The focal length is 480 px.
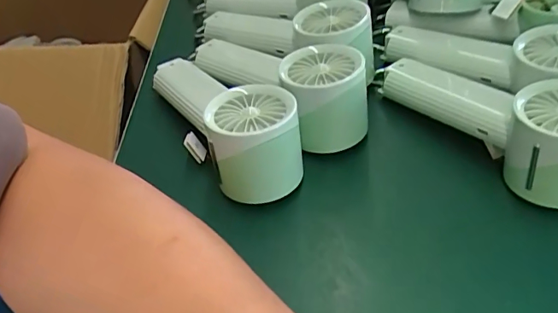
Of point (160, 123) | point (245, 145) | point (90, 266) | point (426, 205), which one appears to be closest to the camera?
point (90, 266)

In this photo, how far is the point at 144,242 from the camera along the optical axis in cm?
24.0

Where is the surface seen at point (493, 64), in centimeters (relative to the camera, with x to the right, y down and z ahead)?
(16.1, -6.9, 36.3)

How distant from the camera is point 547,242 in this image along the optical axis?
30.8 cm

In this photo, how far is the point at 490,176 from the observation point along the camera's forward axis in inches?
13.46

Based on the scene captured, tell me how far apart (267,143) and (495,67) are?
0.19 m

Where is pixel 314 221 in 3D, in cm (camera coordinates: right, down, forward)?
(2.5, 4.5, 33.4)

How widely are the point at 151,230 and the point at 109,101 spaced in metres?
0.33

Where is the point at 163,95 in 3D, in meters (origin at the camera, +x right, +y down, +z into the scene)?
(-0.100, -0.053, 0.419)

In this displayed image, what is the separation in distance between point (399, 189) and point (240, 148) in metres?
0.12

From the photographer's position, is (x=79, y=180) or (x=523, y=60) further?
(x=523, y=60)

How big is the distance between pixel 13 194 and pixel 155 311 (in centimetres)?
11.1

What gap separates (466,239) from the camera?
1.040ft

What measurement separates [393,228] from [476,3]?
21.7 centimetres

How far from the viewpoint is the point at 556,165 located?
290 mm

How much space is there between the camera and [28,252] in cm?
25.0

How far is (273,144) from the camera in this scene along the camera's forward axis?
0.999 feet

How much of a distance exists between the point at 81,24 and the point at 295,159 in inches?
26.22

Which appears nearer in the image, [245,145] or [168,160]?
[245,145]

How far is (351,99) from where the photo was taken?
33.3 centimetres

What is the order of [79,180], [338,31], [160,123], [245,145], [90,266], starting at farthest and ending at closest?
[160,123], [338,31], [245,145], [79,180], [90,266]

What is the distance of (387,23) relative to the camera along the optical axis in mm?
440

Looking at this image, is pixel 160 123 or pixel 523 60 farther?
pixel 160 123
